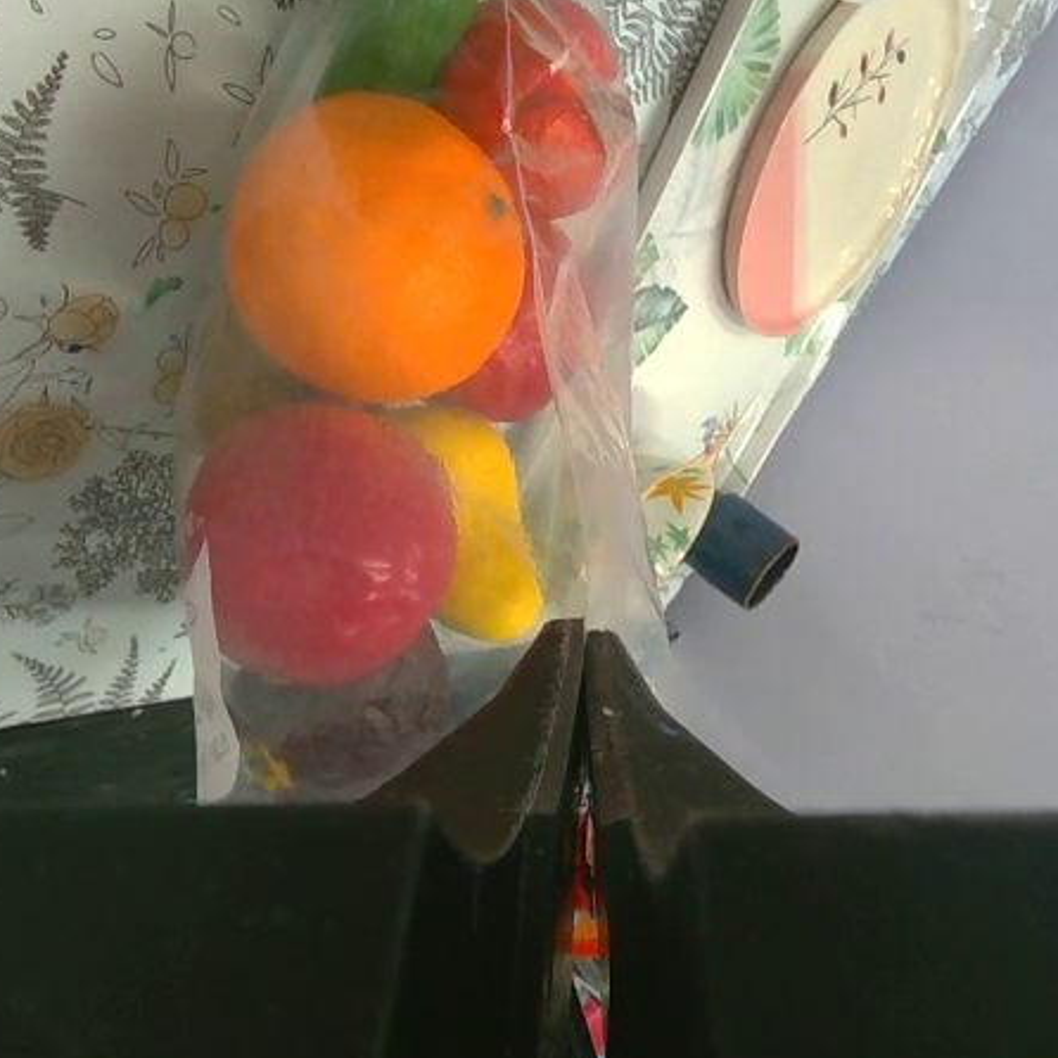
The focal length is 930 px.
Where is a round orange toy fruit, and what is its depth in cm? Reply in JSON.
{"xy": [378, 245], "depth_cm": 20.5}
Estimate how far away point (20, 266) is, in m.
0.238
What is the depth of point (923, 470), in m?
0.762
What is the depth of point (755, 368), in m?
0.628
